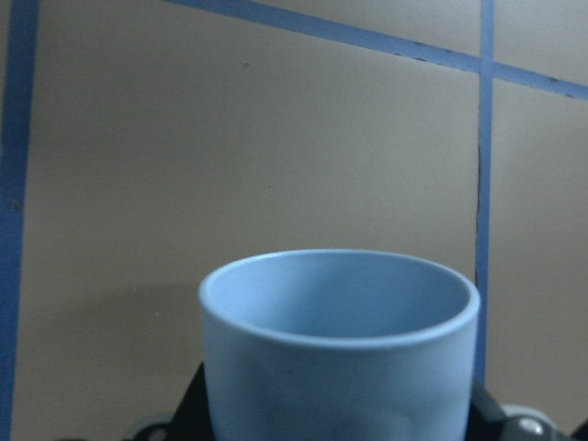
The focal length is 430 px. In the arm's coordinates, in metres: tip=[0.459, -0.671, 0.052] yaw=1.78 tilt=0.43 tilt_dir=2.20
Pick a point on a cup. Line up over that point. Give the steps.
Cup: pixel (333, 344)
Spot straight below the gripper: (283, 349)
Error right in the image ≈ -0.024 m, after correcting for the viewing angle (in raw pixels, the point is right of the landing spot)
Error up in the image ≈ 0.025 m
Image right, in the arm's axes = (cos(yaw), sin(yaw)) = (cos(1.78), sin(1.78)) = (-0.208, 0.978)
Image up, in the arm's axes = (-sin(yaw), cos(yaw)) = (-0.978, -0.208)
Move = error right × image right + error up × image up = -0.024 × (-0.208, 0.978) + 0.025 × (-0.978, -0.208) = (-0.019, -0.029) m
Goal = tip + move = (0.459, -0.671) + (-0.019, -0.029) = (0.440, -0.700) m
Distance to move = √((-0.019)² + (-0.029)²) = 0.035 m
Lined up before moving (within 0.02 m)? 0.035 ≥ 0.02, so no
